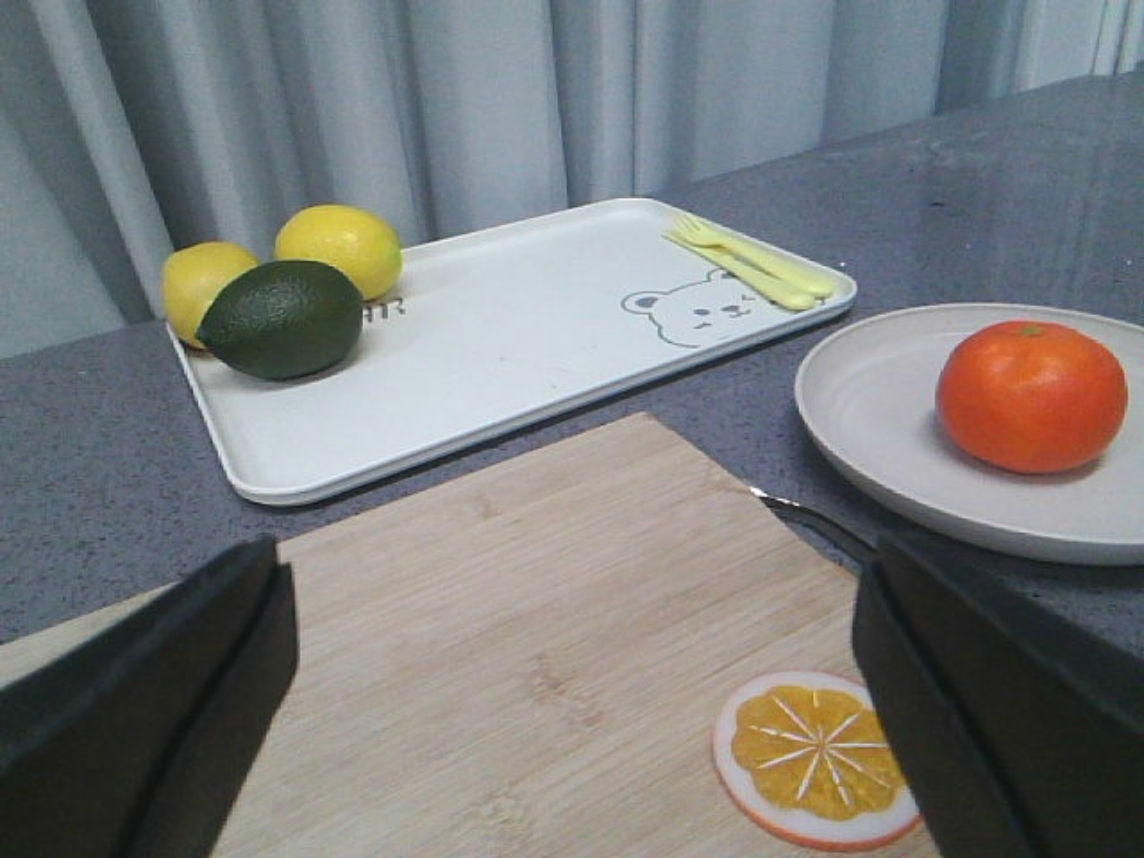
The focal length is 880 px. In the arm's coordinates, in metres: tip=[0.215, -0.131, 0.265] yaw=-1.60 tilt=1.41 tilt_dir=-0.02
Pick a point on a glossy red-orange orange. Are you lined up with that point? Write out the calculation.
Glossy red-orange orange: at (1030, 392)
Going straight down, the gripper lands: below the image
Offset right in the image ≈ 0.186 m
Offset up in the image ≈ 0.229 m
Image right, in the arm's axes = (cos(yaw), sin(yaw)) = (cos(-1.60), sin(-1.60)) = (-0.029, -1.000)
Image up, in the arm's axes = (-sin(yaw), cos(yaw)) = (1.000, -0.029)
Move = offset right · image right + offset up · image up = 0.186 · (-0.029, -1.000) + 0.229 · (1.000, -0.029) = (0.224, -0.193) m
Goal = tip + move = (0.215, -0.131) + (0.224, -0.193) = (0.439, -0.324) m
Length of the move = √(0.224² + (-0.193)²) = 0.296 m
Lined up (within 0.02 m)? 0.296 ≥ 0.02, so no
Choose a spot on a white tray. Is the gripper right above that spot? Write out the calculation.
White tray: at (519, 322)
Going straight down, the gripper lands: below the image
Offset right in the image ≈ -0.033 m
Offset up in the image ≈ 0.414 m
Image right, in the arm's axes = (cos(yaw), sin(yaw)) = (cos(-1.60), sin(-1.60)) = (-0.029, -1.000)
Image up, in the arm's axes = (-sin(yaw), cos(yaw)) = (1.000, -0.029)
Move = offset right · image right + offset up · image up = -0.033 · (-0.029, -1.000) + 0.414 · (1.000, -0.029) = (0.415, 0.021) m
Goal = tip + move = (0.215, -0.131) + (0.415, 0.021) = (0.630, -0.110) m
Length of the move = √(0.415² + 0.021²) = 0.416 m
Lined up (within 0.02 m)? 0.416 ≥ 0.02, so no
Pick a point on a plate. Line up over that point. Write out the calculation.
Plate: at (864, 383)
Going straight down, the gripper lands: below the image
Offset right in the image ≈ 0.148 m
Offset up in the image ≈ 0.309 m
Image right, in the arm's axes = (cos(yaw), sin(yaw)) = (cos(-1.60), sin(-1.60)) = (-0.029, -1.000)
Image up, in the arm's axes = (-sin(yaw), cos(yaw)) = (1.000, -0.029)
Move = offset right · image right + offset up · image up = 0.148 · (-0.029, -1.000) + 0.309 · (1.000, -0.029) = (0.305, -0.157) m
Goal = tip + move = (0.215, -0.131) + (0.305, -0.157) = (0.520, -0.288) m
Length of the move = √(0.305² + (-0.157)²) = 0.343 m
Lined up already (within 0.02 m)? 0.343 ≥ 0.02, so no
